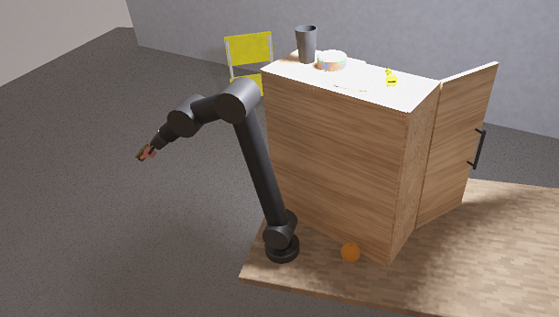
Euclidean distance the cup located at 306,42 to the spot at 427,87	359 millimetres
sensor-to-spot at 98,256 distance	2545 millimetres
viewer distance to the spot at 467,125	1113 millimetres
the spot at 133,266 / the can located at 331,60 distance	2014 millimetres
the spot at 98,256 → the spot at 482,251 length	2290 millimetres
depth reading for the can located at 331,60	1030 millimetres
